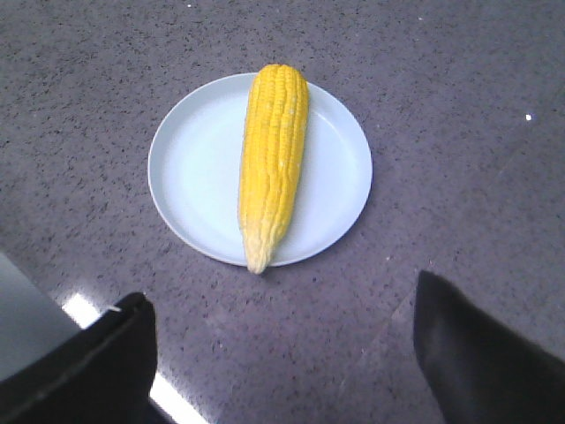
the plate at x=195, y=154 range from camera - 37.9 centimeters
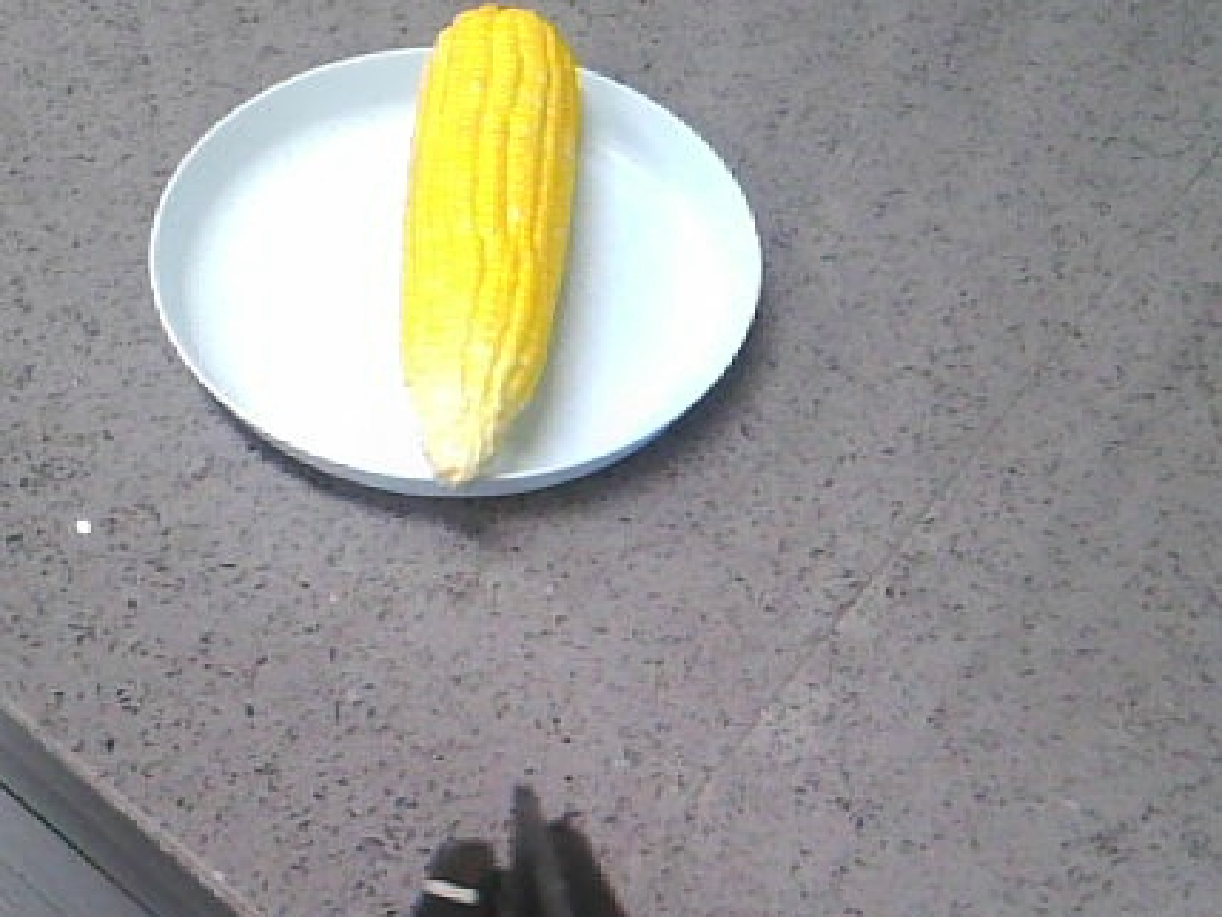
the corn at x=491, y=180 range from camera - 39.7 centimeters
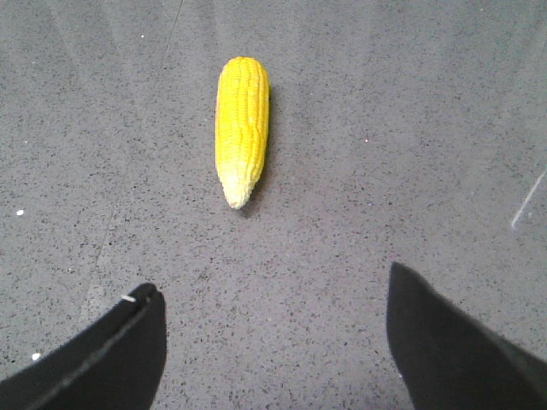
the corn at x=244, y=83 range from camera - 39.9 centimeters
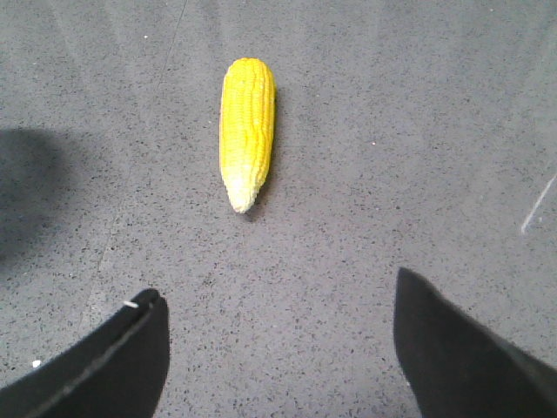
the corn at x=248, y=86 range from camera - 39.7 centimeters
